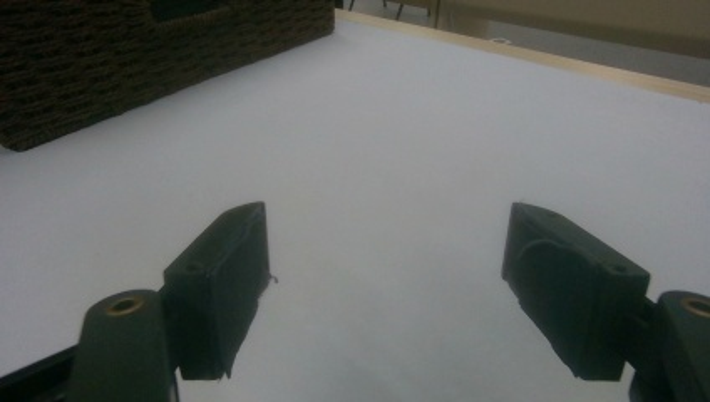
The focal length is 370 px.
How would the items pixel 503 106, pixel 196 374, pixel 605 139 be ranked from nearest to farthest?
pixel 196 374, pixel 605 139, pixel 503 106

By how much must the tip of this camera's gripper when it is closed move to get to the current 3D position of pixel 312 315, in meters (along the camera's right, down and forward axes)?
(-0.031, 0.053, 0.077)

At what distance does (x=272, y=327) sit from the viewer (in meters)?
0.187

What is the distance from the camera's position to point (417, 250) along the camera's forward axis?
21.5 cm

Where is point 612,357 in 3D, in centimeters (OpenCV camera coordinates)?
(5.0, 3.1, 7.0)

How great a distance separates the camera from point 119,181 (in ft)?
0.943

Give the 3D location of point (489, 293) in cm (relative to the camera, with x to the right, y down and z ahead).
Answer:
(7.0, 4.8, 18.7)

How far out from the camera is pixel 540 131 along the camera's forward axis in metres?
0.292

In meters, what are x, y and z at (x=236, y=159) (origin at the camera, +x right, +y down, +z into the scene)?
(-0.096, -0.034, 0.298)

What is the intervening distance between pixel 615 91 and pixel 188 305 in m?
0.387

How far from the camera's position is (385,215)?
24.0 cm

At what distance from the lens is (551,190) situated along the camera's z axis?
0.785ft

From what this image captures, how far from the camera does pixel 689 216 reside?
0.208 metres

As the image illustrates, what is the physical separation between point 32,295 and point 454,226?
0.818 ft

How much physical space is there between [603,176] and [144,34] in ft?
1.258

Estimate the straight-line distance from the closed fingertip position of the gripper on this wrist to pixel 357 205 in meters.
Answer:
0.138

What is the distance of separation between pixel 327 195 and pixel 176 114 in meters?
0.207

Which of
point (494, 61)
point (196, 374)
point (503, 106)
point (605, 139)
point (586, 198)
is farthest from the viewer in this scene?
point (494, 61)

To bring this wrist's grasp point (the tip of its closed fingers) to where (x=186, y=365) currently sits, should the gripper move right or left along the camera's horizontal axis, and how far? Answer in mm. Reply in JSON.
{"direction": "left", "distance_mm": 41}

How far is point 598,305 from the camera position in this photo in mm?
67

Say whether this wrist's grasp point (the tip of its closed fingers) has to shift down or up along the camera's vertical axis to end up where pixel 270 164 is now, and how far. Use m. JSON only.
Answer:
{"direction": "up", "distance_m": 0.036}

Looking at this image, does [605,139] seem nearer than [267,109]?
Yes

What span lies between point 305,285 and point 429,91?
0.831 ft

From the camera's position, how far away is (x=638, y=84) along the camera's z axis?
0.328 metres

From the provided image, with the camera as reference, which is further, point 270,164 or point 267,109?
point 267,109

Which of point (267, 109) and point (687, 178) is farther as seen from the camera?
point (267, 109)
